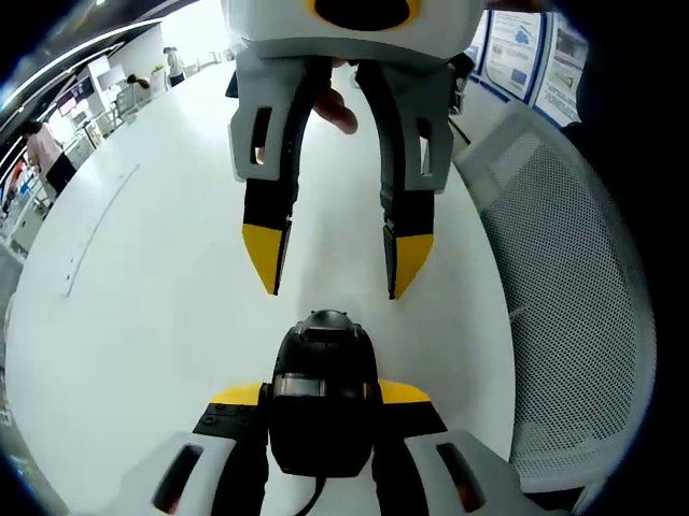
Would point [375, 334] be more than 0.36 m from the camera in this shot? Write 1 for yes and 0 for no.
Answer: 0
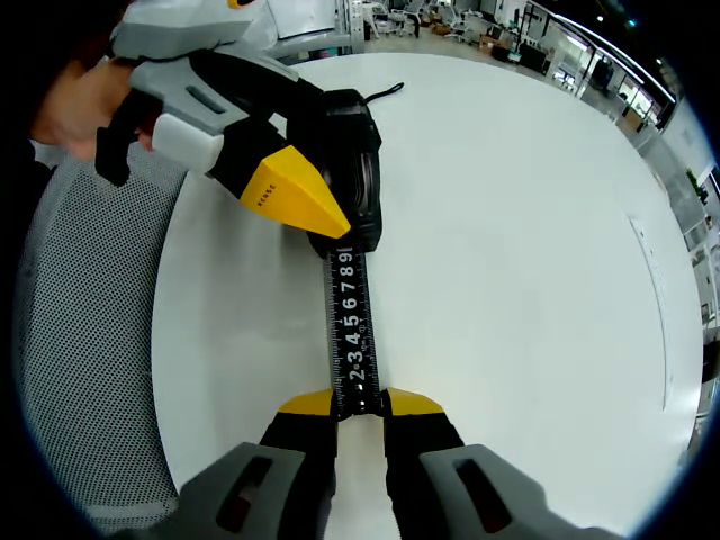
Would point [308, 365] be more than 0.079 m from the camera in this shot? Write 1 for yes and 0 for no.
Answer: 1
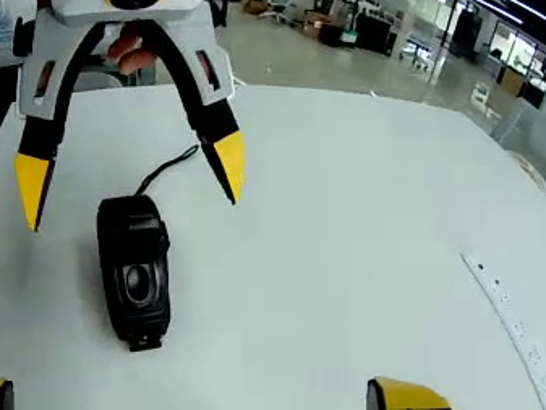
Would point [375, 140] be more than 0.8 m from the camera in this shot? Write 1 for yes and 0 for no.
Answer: 0
